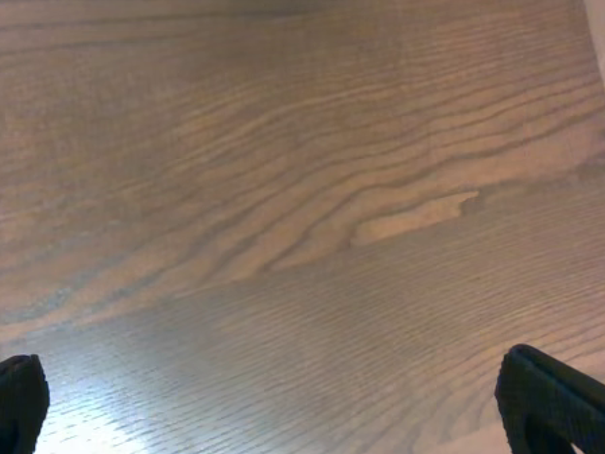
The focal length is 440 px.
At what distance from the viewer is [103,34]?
30.7cm

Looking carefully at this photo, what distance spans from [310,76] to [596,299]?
0.327m

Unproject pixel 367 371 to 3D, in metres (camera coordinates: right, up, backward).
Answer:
(0.051, -0.116, -0.358)

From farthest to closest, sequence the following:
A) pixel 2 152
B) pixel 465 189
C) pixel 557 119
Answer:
pixel 557 119, pixel 465 189, pixel 2 152

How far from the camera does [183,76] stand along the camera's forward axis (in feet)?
1.060

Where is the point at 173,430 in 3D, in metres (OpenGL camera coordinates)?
(-0.096, -0.151, -0.315)

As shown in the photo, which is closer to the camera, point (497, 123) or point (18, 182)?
point (18, 182)

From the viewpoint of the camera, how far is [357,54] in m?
0.362

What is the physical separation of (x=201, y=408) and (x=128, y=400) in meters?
0.054

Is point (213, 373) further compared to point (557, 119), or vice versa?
point (557, 119)

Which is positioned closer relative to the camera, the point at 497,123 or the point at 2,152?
the point at 2,152

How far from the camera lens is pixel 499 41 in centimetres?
39.9

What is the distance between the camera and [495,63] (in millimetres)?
398

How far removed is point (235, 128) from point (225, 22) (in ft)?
0.273

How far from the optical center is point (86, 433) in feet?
0.978

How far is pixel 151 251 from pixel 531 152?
336mm

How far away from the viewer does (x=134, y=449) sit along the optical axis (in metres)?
0.307

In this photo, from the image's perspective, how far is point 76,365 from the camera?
0.974 ft

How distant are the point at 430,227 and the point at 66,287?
28.9 cm

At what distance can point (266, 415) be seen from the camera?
1.097 feet

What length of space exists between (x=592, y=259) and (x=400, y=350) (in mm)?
202

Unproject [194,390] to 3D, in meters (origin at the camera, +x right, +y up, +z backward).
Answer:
(-0.081, -0.122, -0.320)

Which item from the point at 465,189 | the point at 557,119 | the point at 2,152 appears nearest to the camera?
the point at 2,152
